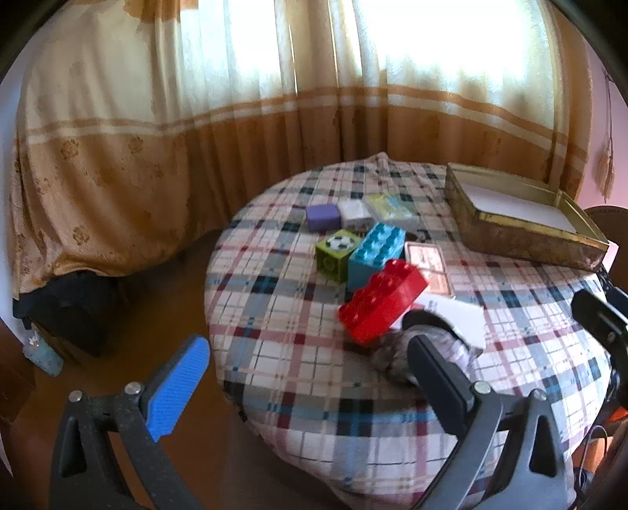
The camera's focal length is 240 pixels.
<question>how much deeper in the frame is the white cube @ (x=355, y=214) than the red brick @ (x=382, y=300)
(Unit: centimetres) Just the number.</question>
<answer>13.4</answer>
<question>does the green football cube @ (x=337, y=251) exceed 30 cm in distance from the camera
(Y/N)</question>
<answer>N</answer>
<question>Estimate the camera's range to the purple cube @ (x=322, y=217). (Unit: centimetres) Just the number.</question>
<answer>28.3</answer>
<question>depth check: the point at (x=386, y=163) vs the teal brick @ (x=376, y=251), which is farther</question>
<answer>point at (x=386, y=163)</answer>
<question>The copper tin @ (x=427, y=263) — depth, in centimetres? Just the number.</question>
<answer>20.6</answer>
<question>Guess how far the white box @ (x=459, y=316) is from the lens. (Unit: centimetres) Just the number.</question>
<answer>14.7</answer>
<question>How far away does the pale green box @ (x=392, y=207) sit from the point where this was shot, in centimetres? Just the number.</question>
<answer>27.4</answer>
